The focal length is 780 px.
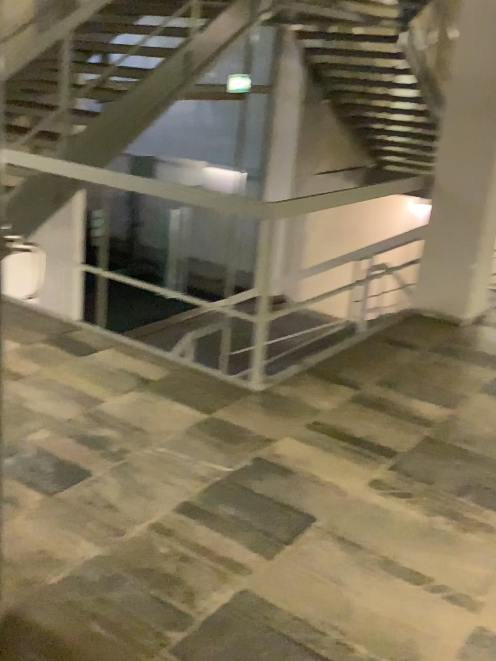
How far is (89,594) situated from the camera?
87.6 inches

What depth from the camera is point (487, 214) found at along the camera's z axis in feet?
16.2

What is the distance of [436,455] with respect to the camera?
325cm

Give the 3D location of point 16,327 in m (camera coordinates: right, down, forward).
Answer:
(-1.23, -0.01, 4.10)

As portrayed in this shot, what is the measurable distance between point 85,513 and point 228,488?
535 mm

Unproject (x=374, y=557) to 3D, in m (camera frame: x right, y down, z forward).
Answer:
(0.40, 0.72, 2.54)

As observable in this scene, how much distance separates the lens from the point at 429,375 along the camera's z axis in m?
4.12

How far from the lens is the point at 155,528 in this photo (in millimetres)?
2576

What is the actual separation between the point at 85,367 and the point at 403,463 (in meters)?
1.55

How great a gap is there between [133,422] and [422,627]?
148 centimetres

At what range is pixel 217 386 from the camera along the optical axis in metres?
3.74

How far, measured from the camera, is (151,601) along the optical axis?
2229mm

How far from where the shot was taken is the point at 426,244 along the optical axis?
4.92m

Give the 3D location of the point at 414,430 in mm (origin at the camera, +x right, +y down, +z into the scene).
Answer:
(730, 435, 3472)

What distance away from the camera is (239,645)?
2.10 meters

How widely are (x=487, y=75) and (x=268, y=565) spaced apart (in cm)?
341
